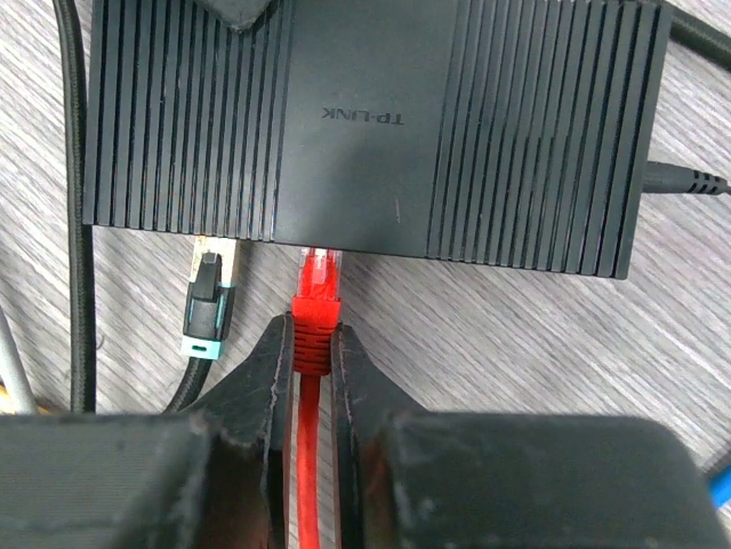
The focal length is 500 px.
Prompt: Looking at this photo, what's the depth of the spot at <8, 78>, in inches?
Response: 6.1 inches

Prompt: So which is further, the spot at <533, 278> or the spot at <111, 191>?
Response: The spot at <533, 278>

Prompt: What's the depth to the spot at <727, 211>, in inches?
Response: 6.1 inches

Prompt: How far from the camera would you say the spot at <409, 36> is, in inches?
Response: 4.8 inches

